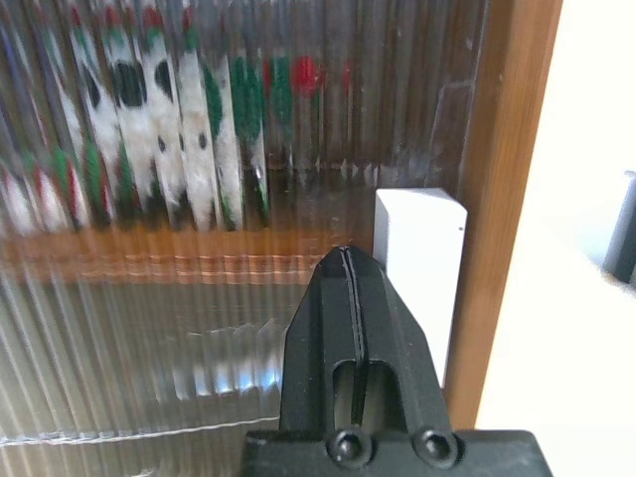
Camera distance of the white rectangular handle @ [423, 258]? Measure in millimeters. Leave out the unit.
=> 93
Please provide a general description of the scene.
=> A dark gripper points toward a ribbed, translucent panel set in a brown wooden frame, with a white rectangular block attached near the frame. Behind the panel, distorted white, green and red shapes are visible above a brown horizontal band. The area to the right of the frame is very bright.
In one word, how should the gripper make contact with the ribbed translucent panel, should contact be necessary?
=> Gently
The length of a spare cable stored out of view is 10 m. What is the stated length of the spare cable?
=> 10 m
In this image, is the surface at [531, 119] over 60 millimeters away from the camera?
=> yep
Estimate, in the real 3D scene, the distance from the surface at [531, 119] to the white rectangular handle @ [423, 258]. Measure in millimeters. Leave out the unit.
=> 38
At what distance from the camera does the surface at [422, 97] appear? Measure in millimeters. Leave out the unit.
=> 111
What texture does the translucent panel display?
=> The panel has a pattern of vertical ribs.
